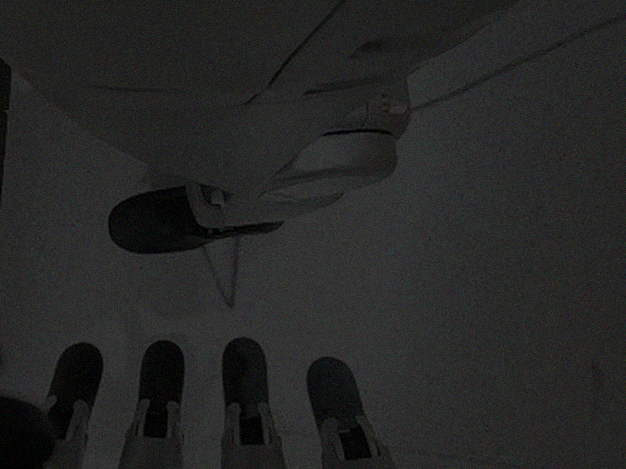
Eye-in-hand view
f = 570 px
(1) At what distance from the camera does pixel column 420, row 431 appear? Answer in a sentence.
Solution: The depth is 617 mm.
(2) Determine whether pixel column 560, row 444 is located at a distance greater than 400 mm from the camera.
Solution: Yes
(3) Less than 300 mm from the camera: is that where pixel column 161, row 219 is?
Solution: No
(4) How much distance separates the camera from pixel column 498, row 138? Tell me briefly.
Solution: Roughly 627 mm.
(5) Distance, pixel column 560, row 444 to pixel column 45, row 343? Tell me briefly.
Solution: ~522 mm
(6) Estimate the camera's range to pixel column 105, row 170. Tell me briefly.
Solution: Somewhere near 583 mm.
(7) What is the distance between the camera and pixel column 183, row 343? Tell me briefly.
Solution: 592 mm, roughly.
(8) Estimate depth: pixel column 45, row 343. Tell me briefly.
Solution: About 572 mm from the camera.
